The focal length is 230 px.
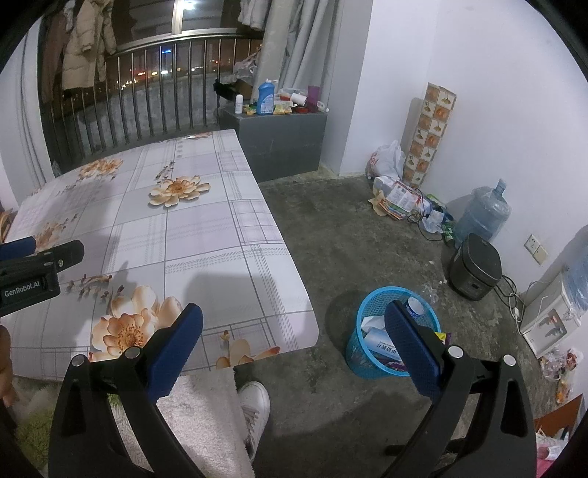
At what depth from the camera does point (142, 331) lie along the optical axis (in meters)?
0.174

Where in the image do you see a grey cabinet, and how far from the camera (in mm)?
(279, 143), 1150 mm

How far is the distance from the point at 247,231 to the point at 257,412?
45.9 centimetres

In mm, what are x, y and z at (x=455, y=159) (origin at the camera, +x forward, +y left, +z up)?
(1099, -1037, 539)

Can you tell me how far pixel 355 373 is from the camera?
1.935ft

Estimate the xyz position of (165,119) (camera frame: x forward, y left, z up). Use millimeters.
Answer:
(1829, 1323, 1292)

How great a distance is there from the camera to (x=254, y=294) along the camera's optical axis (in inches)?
9.03

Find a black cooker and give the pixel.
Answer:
[474,266]

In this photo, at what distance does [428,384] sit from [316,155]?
4.712ft

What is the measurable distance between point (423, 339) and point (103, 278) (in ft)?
1.042

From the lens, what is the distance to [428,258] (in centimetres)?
97.8

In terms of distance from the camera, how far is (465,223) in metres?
1.011

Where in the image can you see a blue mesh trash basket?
(371, 361)

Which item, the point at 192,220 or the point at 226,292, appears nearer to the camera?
the point at 226,292

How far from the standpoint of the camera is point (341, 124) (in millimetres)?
1241

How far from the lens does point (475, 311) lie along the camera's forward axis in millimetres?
761

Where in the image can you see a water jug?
[483,215]

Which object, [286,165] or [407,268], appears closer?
[407,268]

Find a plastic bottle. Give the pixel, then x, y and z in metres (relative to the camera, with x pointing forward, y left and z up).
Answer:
[413, 306], at (0.525, -0.319, -0.165)

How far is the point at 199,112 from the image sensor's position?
1.957m

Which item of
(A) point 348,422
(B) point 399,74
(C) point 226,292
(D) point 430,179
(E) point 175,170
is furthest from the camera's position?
(D) point 430,179

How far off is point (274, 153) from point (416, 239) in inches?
35.15
